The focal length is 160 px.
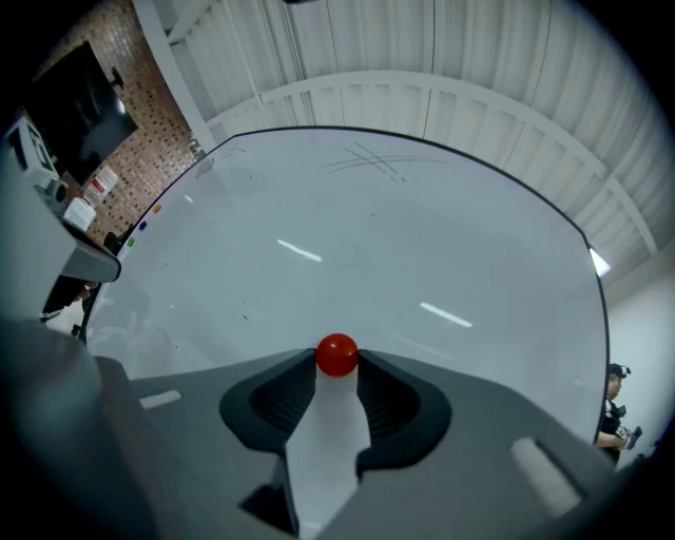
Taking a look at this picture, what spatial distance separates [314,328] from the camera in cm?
12.4

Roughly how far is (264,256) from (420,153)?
326 mm

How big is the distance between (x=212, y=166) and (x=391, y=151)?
45.6cm

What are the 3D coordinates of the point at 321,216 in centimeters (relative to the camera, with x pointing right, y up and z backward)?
(-2.0, 6.1, -18.0)

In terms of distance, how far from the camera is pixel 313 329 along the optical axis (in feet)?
0.405

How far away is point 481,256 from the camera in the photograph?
0.139 m

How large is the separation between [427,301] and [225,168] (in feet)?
1.547

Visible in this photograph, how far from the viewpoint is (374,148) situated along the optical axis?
260mm

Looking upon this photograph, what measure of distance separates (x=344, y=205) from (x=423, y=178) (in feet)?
0.442

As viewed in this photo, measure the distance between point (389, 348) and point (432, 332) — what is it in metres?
0.038

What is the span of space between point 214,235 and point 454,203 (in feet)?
1.085

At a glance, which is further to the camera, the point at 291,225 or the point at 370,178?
the point at 370,178

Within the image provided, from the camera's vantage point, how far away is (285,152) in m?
0.285

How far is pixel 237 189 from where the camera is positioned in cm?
23.5

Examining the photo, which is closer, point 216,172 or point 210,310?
point 210,310

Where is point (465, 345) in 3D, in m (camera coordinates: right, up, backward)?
(0.105, -0.063, -0.104)

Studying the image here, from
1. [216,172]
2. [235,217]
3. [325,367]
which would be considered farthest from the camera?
[216,172]

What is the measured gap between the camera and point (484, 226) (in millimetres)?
157

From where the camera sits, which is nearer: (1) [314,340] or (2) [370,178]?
(1) [314,340]

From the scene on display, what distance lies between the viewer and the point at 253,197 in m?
0.215

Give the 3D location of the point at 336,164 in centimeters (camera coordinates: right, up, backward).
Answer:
(-0.3, 17.5, -23.7)

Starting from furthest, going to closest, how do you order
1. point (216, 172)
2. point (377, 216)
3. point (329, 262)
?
point (216, 172) > point (377, 216) > point (329, 262)

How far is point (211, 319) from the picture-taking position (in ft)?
0.436
